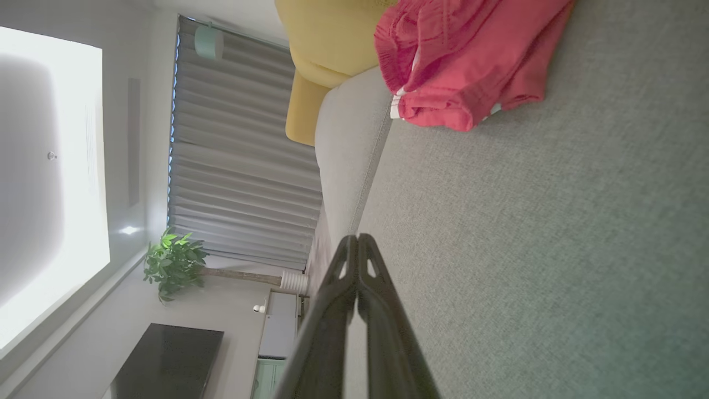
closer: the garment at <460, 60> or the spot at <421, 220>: The garment at <460, 60>.
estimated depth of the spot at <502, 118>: 17 cm.
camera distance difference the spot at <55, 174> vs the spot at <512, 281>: 209 cm.
